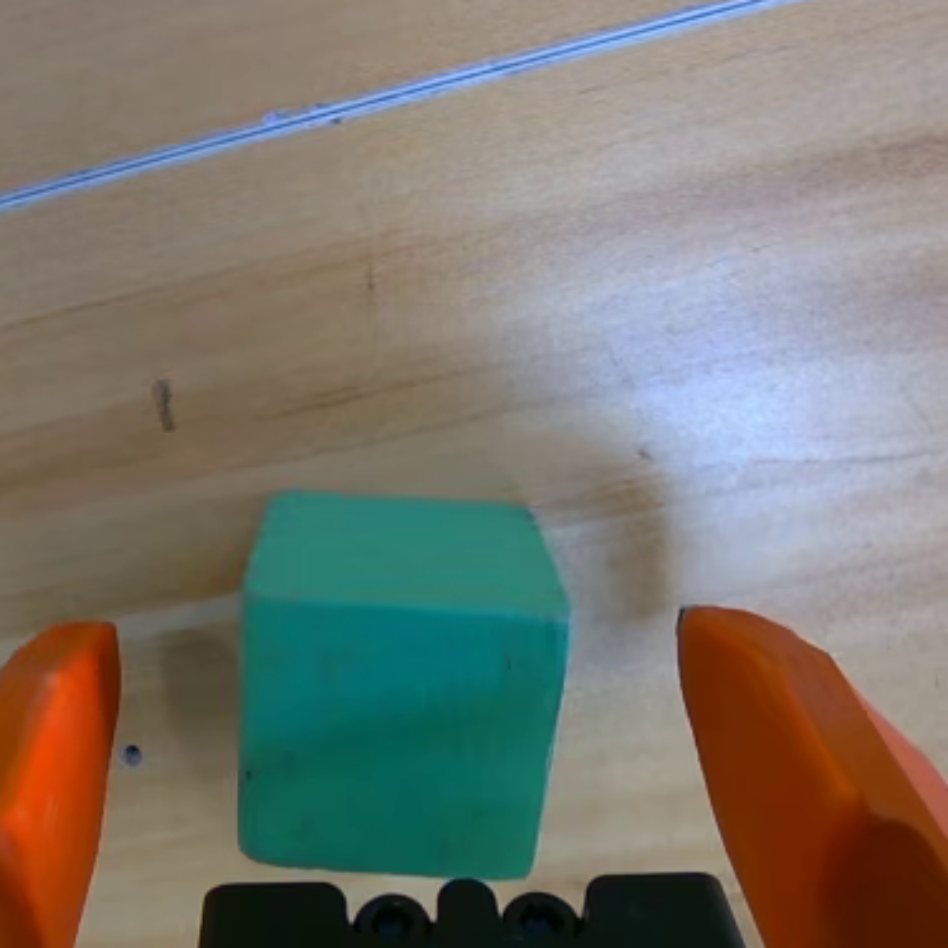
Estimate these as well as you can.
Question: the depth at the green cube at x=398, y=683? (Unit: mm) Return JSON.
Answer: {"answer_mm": 122}

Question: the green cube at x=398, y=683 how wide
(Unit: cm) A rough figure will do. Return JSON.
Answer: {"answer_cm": 4}

